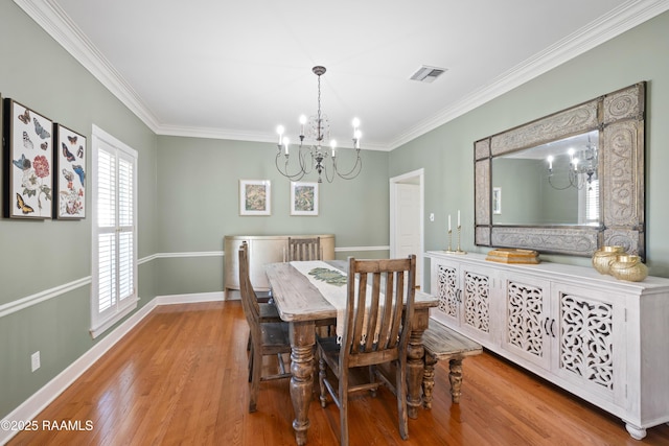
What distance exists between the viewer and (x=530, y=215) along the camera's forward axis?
289 centimetres

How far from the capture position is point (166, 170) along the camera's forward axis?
4.64m

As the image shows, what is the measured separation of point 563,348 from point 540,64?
2357 mm

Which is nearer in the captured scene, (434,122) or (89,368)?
(89,368)

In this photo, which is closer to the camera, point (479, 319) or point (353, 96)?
point (479, 319)

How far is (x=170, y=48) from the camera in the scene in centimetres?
256

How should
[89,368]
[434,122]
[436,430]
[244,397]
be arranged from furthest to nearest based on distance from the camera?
[434,122], [89,368], [244,397], [436,430]

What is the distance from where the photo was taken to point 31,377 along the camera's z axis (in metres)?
1.97

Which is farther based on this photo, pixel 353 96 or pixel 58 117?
pixel 353 96

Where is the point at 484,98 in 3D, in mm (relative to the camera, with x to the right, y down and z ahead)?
(1650, -1369, 3381)

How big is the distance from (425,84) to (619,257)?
7.45ft

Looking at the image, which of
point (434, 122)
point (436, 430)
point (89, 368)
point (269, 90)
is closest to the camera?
point (436, 430)

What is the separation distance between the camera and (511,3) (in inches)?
80.7

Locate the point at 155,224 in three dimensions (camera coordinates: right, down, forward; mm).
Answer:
(-2646, 15, 4535)

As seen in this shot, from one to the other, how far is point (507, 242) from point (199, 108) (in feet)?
12.9

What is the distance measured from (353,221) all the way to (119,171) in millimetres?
3521

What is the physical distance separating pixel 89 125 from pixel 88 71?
465 mm

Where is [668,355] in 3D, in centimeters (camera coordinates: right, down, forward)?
(200, 79, 184)

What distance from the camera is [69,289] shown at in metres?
2.38

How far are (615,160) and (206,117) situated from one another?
4.40 metres

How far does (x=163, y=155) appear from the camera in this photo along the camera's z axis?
15.2 ft

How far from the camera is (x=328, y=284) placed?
7.72ft

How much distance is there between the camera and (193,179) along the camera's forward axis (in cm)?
475
